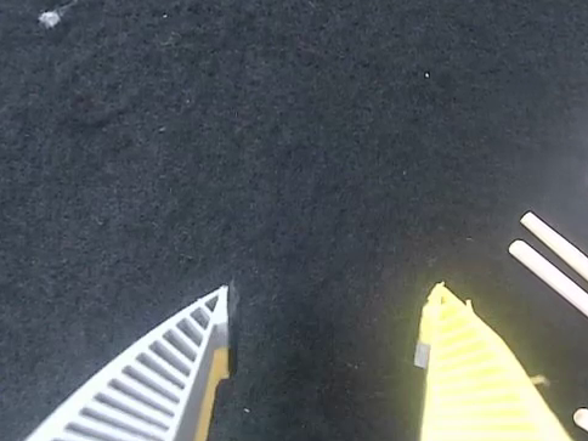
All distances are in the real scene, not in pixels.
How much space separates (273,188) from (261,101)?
0.033m

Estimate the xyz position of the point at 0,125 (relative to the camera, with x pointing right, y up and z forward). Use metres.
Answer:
(-0.091, 0.029, 0.172)

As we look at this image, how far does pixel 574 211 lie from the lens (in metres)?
0.197

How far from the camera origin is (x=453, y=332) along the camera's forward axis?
0.119 meters

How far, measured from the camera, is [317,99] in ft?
0.643

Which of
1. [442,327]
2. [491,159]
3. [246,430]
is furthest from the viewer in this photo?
[491,159]

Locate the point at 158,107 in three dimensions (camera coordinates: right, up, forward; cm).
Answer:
(-4.5, 3.7, 18.4)

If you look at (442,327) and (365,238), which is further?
(365,238)

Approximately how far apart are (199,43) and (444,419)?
15.1 cm

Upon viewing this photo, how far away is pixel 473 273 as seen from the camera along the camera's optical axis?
18.3 cm

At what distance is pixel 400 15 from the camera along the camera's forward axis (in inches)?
8.47

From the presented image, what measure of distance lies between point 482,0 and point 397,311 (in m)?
0.135

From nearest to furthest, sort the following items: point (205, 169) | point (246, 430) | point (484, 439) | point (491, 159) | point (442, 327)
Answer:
1. point (484, 439)
2. point (442, 327)
3. point (246, 430)
4. point (205, 169)
5. point (491, 159)

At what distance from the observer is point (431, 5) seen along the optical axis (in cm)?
21.9

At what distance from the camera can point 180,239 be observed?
17.0 centimetres

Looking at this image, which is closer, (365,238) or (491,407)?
(491,407)

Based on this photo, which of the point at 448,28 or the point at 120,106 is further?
the point at 448,28

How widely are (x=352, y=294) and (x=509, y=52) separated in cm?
11.9

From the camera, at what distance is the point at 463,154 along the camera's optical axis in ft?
0.652

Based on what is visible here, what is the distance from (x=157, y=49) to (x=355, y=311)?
0.365ft

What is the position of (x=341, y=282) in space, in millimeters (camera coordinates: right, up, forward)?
(15, -20, 175)

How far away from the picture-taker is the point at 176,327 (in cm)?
11.6

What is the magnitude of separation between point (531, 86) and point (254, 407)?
0.514 ft
